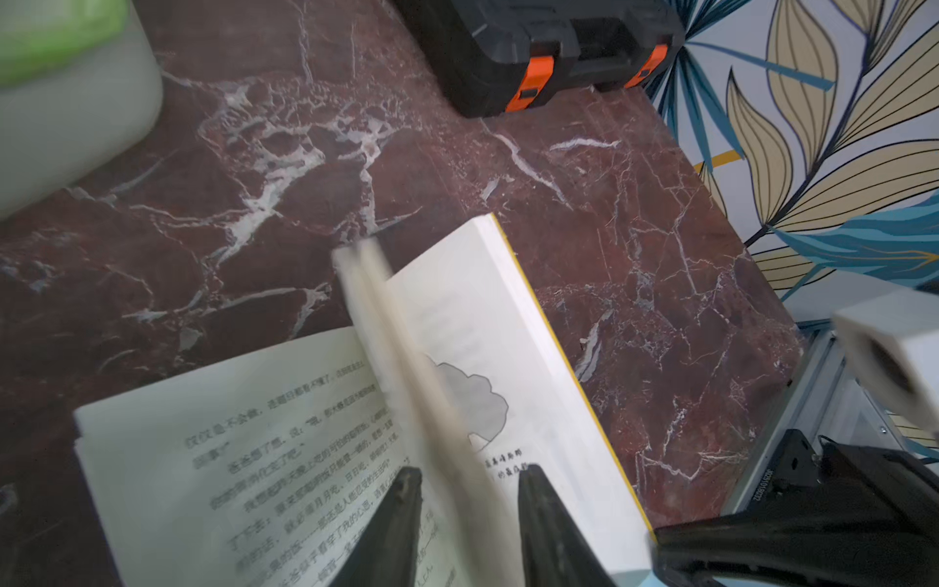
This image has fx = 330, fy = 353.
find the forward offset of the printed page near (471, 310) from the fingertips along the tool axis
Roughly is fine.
The printed page near (471, 310) is 6 centimetres ahead.
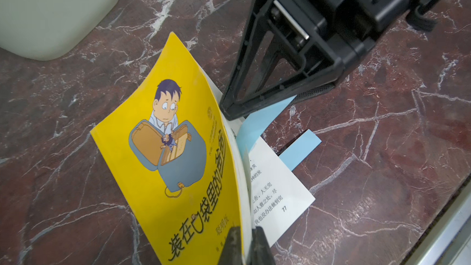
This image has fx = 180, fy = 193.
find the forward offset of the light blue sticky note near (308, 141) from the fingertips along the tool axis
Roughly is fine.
The light blue sticky note near (308, 141) is 12 centimetres ahead.
